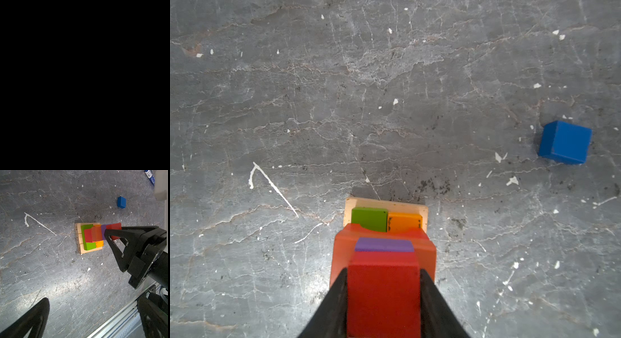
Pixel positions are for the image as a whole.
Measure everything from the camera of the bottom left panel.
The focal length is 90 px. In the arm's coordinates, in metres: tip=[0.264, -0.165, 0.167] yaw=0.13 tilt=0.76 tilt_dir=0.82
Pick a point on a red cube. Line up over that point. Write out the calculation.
Red cube: at (114, 226)
Where the gripper would land: (54, 271)
Gap right in the image ≈ 0.088 m
Gap up in the image ≈ 0.092 m
Image right, in the arm's axes = (cos(yaw), sin(yaw)) = (cos(0.13), sin(0.13)) = (0.992, 0.130)
Image up, in the arm's axes = (-sin(yaw), cos(yaw)) = (-0.130, 0.992)
Move = gap right * image right + gap up * image up = 0.088 * (0.992, 0.130) + 0.092 * (-0.130, 0.992) = (0.075, 0.103) m
Goal = tip + move = (0.264, -0.165) + (0.075, 0.103) = (0.339, -0.062) m
Distance to move = sqrt(0.075^2 + 0.103^2) = 0.127 m
Lined up before the move (within 0.02 m)? 0.127 >= 0.02, so no
